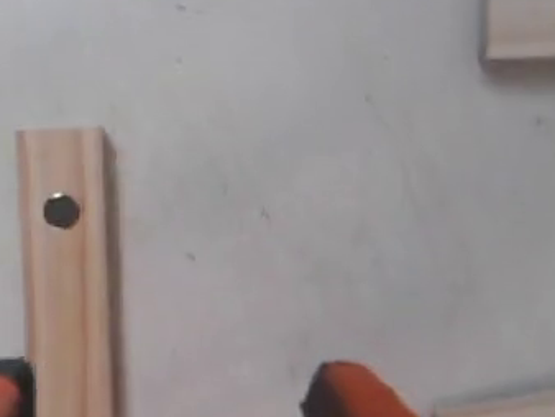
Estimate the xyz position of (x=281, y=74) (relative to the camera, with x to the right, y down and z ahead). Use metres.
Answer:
(0.001, -0.029, 0.174)

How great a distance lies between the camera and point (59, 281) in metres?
0.166

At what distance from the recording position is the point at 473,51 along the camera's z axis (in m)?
0.177

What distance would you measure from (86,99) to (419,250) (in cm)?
7.9

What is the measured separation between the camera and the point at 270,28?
0.567 ft

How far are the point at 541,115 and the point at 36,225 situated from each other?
4.27 inches

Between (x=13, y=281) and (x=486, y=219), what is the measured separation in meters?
0.103

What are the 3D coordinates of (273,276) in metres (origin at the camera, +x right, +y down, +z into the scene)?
(-0.001, 0.015, 0.178)

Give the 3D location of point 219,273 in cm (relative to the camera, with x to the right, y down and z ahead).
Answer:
(-1.3, 1.4, 17.7)

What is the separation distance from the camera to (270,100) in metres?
0.174

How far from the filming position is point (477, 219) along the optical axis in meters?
0.181

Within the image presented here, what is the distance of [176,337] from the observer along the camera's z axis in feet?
0.583

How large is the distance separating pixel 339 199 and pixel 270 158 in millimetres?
17

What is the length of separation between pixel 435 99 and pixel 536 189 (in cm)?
2.9

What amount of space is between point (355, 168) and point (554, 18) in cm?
5.0

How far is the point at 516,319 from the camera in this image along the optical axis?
0.184 m

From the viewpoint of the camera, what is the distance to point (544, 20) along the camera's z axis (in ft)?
0.575

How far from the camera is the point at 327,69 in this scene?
0.175m
